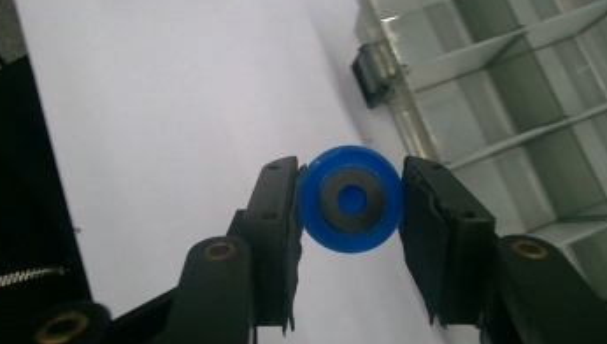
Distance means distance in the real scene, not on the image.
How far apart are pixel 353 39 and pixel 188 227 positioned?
139 millimetres

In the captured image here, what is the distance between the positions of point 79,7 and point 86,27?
1.3cm

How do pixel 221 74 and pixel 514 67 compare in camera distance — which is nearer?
pixel 514 67

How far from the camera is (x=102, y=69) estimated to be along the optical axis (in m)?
0.213

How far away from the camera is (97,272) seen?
0.642ft

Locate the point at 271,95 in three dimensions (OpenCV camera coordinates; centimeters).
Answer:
(-1.8, -4.3, 21.2)

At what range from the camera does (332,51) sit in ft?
0.712

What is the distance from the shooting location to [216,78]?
213 mm

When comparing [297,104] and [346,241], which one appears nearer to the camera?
[346,241]

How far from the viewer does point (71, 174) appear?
0.203m

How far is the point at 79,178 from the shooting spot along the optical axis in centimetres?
20.3

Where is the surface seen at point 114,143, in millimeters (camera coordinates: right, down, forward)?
(-100, -16, 206)

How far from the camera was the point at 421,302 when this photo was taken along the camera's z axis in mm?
195

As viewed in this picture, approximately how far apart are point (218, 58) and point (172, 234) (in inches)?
3.90

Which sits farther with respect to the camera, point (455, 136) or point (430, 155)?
point (455, 136)

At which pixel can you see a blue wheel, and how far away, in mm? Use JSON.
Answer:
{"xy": [349, 199], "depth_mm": 94}

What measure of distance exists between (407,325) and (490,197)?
81mm

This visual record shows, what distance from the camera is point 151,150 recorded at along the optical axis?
0.206 metres
